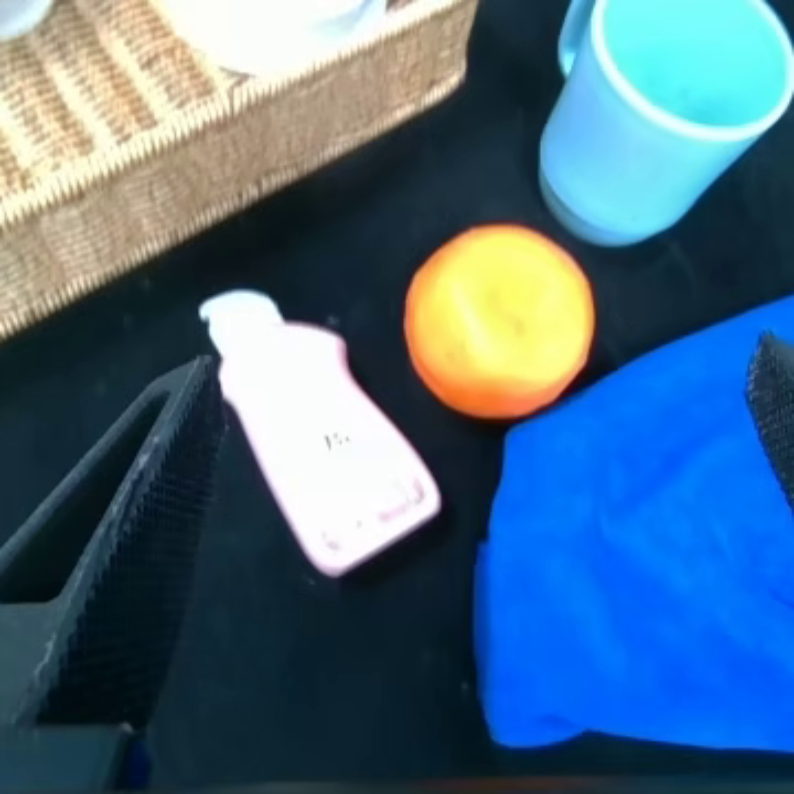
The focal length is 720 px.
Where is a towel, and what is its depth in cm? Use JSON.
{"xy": [658, 636], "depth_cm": 25.0}
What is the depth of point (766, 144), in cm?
36.8
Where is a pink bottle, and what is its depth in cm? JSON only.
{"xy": [349, 481], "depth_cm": 25.4}
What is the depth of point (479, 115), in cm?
34.5
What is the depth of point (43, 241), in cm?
25.0
